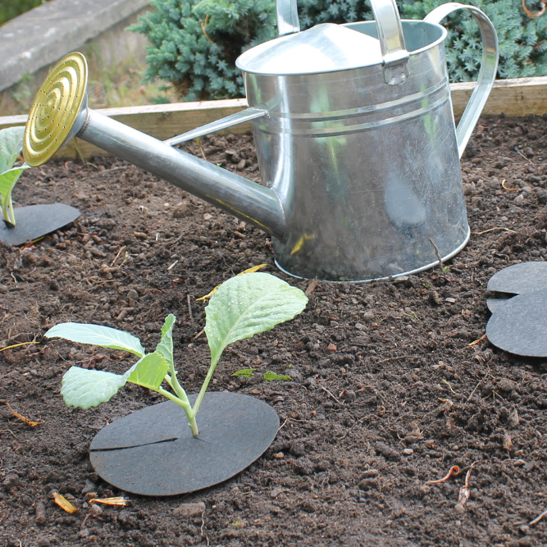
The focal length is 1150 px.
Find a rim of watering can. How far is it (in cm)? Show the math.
Pixel: (262, 50)
Edge pixels: (235, 65), (447, 32)
Size in pixels = √((447 − 235)² + (65 − 32)²) = 215 px
True size ≈ 18.1 cm
Depth = focal length × true size ÷ size in pixels = 1150 × 18.1 ÷ 215 = 96.8 cm
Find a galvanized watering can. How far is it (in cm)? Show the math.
Pixel: (320, 132)
Edge pixels: (28, 125), (467, 139)
Size in pixels = √((467 − 28)² + (139 − 125)²) = 439 px
True size ≈ 36.5 cm
Depth = focal length × true size ÷ size in pixels = 1150 × 36.5 ÷ 439 = 95.6 cm
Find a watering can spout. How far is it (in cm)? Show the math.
Pixel: (142, 148)
Edge pixels: (36, 99), (282, 210)
Size in pixels = √((282 − 36)² + (210 − 99)²) = 270 px
True size ≈ 21.7 cm
Depth = focal length × true size ÷ size in pixels = 1150 × 21.7 ÷ 270 = 92.4 cm
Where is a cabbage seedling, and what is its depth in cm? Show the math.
Pixel: (157, 366)
Edge pixels: (61, 391), (303, 293)
Size in pixels = √((303 − 61)² + (391 − 293)²) = 261 px
True size ≈ 18.6 cm
Depth = focal length × true size ÷ size in pixels = 1150 × 18.6 ÷ 261 = 82.0 cm
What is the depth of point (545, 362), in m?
0.862
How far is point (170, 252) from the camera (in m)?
1.083
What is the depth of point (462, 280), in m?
0.978
